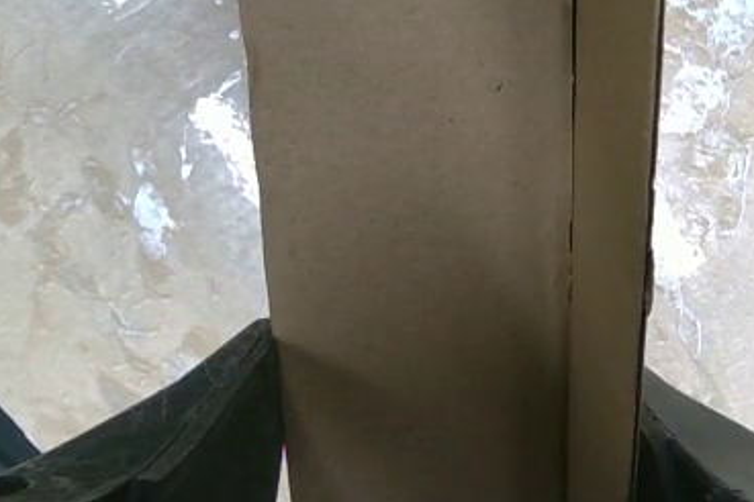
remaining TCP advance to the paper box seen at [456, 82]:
1.0 cm
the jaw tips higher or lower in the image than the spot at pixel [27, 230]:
lower
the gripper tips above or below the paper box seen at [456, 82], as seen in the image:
below
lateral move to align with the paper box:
0.5 cm to the right
